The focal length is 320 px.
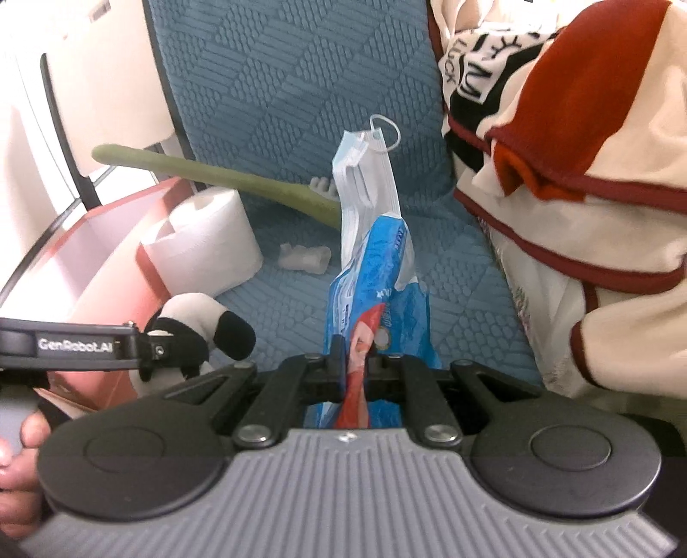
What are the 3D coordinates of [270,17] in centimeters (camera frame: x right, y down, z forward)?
(-10.0, -31.6, 30.9)

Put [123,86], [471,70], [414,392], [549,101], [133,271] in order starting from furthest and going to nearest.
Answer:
[123,86], [133,271], [471,70], [549,101], [414,392]

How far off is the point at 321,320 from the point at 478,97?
28.9 cm

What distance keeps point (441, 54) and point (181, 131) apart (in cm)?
38.3

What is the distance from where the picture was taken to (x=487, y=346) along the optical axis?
258 millimetres

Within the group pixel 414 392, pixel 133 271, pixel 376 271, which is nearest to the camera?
pixel 414 392

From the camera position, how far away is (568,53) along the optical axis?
0.147 metres

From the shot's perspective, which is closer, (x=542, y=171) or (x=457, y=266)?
(x=542, y=171)

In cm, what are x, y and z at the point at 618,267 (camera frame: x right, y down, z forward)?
(15.0, 0.2, 13.0)

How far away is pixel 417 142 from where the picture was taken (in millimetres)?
403

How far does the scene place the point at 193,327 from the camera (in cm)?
20.7

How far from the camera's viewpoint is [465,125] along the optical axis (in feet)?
0.966

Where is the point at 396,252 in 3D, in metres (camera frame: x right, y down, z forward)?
(0.022, -0.005, 0.148)

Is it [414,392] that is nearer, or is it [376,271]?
[414,392]

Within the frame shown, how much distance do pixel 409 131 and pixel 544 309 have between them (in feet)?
0.931

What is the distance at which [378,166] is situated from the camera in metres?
0.353

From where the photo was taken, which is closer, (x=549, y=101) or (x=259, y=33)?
(x=549, y=101)

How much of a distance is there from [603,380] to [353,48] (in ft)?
1.358

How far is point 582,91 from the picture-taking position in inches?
5.73

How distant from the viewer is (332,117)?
391mm

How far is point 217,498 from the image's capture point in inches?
1.43

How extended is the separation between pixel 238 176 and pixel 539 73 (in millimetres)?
345

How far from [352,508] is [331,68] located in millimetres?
426
